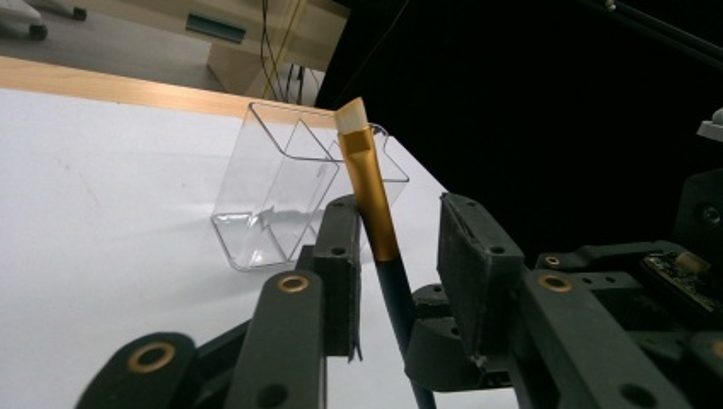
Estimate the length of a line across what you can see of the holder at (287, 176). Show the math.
True span ≈ 12.5 cm
Edge pixels: (259, 270), (312, 111)
Apparent span = √((312 - 259)² + (270 - 111)²) = 168 px
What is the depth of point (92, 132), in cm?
29.9
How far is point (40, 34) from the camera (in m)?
1.41
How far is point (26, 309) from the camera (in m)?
0.18
